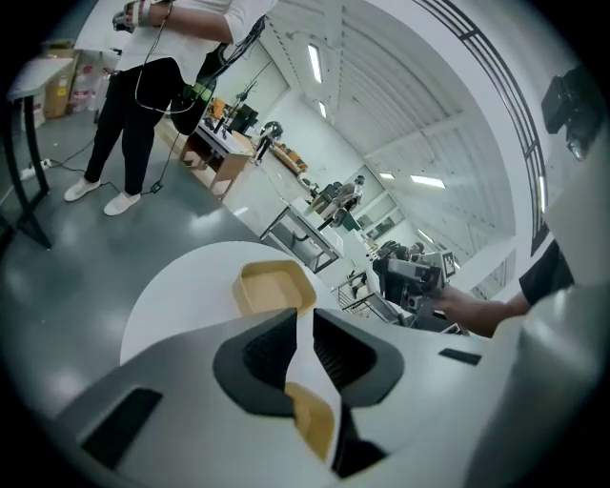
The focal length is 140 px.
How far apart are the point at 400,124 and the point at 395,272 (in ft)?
11.078

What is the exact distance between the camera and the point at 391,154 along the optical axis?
3290 millimetres

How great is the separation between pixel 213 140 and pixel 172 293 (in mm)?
1446

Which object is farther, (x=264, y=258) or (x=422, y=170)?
(x=422, y=170)

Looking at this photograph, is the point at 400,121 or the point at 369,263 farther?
the point at 369,263

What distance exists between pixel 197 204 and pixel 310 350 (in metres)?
1.328

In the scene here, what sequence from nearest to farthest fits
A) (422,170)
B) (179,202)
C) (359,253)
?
(179,202), (422,170), (359,253)

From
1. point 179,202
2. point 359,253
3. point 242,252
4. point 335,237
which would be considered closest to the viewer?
point 242,252

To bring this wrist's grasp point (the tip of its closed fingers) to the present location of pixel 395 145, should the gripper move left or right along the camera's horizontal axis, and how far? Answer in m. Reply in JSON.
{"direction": "right", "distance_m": 2.094}

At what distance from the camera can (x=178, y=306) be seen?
0.147 meters

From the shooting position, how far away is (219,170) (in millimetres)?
1111

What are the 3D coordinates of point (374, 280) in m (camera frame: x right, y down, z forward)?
(0.832, 0.455, 1.585)

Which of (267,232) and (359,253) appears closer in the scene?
(267,232)

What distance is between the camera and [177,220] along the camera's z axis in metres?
0.835

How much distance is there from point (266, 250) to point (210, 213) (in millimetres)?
1062

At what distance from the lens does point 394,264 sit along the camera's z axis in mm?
240

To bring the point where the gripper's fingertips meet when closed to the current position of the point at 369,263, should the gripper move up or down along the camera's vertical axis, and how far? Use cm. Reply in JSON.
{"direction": "down", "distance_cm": 56.6}

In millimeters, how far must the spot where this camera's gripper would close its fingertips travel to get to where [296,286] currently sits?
227

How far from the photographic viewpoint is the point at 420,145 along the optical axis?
1968mm

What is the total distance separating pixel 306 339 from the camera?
0.877 ft

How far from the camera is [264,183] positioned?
9.867 ft

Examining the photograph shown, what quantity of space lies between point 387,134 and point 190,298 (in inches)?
167.45

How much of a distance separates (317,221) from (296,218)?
0.729 ft

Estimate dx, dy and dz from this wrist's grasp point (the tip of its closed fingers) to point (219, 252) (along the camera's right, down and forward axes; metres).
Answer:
(-0.169, -0.035, 0.142)

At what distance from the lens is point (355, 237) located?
3.909m

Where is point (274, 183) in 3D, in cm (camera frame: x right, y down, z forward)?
(-74.7, -147.3, 340.3)

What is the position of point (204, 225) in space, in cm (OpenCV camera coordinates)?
(-78.4, -13.5, 100.2)
